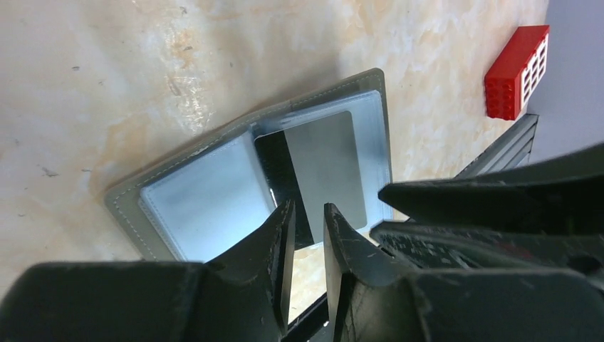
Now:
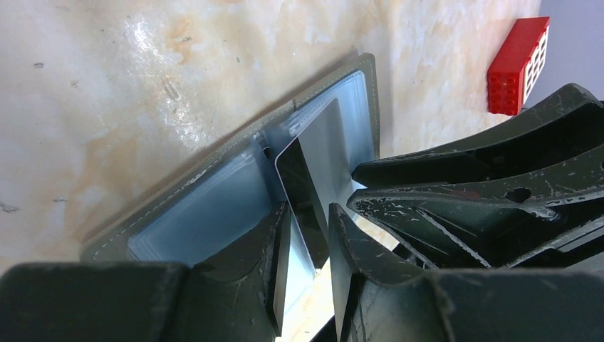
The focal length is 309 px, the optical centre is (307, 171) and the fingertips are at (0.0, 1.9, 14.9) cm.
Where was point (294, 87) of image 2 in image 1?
[281, 88]
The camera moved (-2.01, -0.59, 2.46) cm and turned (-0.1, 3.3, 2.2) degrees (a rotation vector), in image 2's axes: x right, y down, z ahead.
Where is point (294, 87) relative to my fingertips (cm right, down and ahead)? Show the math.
In image 1: (281, 88)
Lens distortion: small
Without the rotation = (281, 88) rotated by (0.1, -3.3, -2.2) degrees = (260, 88)
Parallax in x = 260 - 294 = -34 px
Pixels from centre = 260 - 307 = -47 px
Depth = (focal length * move right - pixels from centre * move ahead) / parallax = (309 * (-2.01) - (-47) * 2.46) / (-34) = (-621.09 - (-115.62)) / (-34) = -505.47 / (-34) = 14.9 cm
Right of the camera = (x - centre x) * depth / focal length = (294 - 307) * 14.9 / 309 = -0.6 cm
Down from the camera = (y - centre y) * depth / focal length = (87 - 171) * 14.9 / 309 = -4.1 cm
From the fingertips = (right, down, depth) - fingertips = (-0.6, -4.1, 14.9) - (0.0, 1.9, 14.9) = (-0.6, -6.0, 0.0) cm
Between the fingers? no
